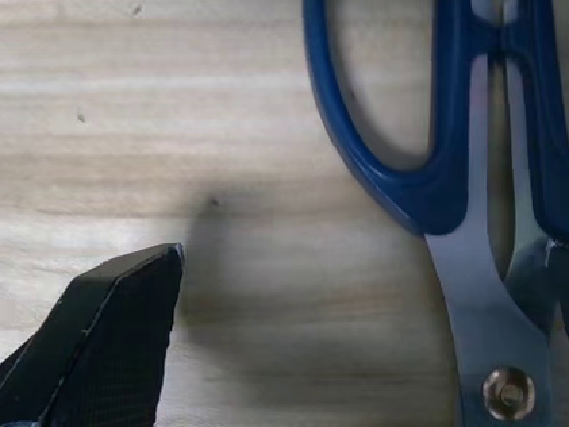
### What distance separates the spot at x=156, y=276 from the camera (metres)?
0.089

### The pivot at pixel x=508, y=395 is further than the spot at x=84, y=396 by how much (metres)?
0.030

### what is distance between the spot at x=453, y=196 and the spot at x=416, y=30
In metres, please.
0.041

